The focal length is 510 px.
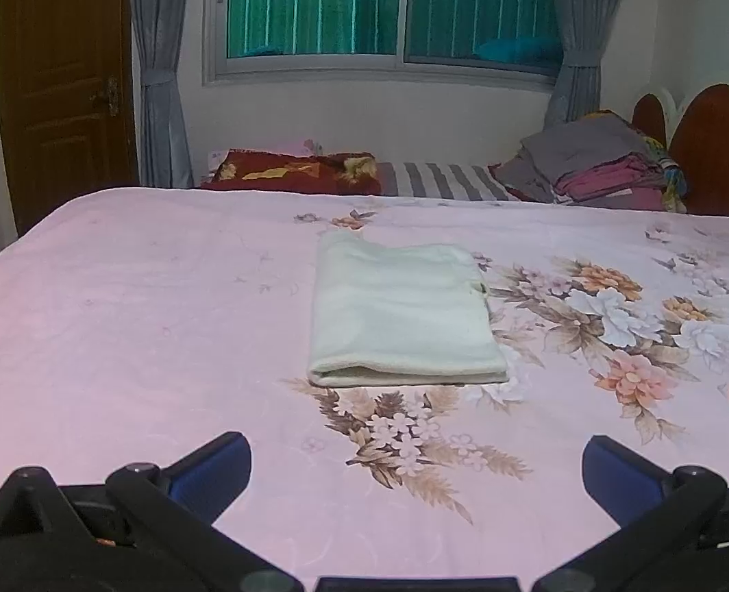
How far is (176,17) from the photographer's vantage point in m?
1.84

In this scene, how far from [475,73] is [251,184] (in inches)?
46.56

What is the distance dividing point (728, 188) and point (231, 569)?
1900 mm

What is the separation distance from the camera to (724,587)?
1.79 inches

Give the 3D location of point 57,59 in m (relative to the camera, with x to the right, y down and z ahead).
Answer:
(-1.487, -1.119, 1.916)

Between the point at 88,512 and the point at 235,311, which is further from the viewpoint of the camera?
the point at 235,311

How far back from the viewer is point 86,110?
203.6cm

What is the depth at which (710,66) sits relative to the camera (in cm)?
152.1

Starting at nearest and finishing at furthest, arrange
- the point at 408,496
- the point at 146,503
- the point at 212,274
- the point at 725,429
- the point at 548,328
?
the point at 146,503, the point at 408,496, the point at 725,429, the point at 548,328, the point at 212,274

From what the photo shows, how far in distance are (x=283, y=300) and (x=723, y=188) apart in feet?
5.41

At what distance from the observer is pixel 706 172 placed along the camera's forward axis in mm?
1525

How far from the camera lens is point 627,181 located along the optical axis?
1.58 m

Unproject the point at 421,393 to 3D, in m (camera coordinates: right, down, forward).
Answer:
(0.048, 0.084, 0.432)

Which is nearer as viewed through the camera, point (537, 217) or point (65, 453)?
point (65, 453)

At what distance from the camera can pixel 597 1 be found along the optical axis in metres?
1.81

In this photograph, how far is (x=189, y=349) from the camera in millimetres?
479

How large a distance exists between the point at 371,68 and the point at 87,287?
184.4cm
